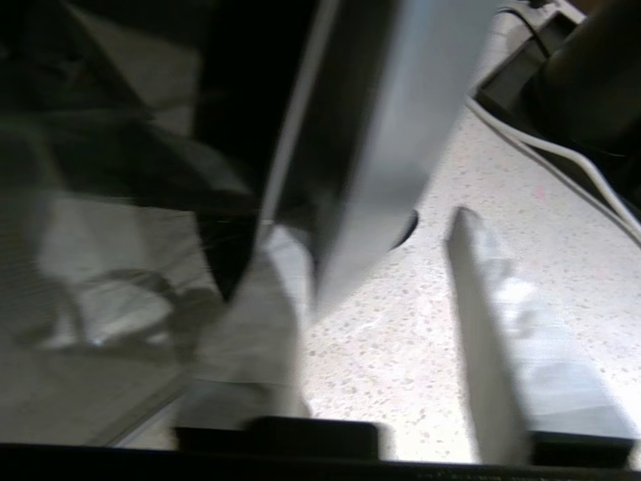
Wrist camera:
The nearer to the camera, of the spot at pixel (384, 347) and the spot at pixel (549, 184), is the spot at pixel (384, 347).
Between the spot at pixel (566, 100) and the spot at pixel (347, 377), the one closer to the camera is the spot at pixel (347, 377).
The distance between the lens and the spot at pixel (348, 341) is 27.1 cm.
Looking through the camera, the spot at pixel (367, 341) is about 27.4 cm away.
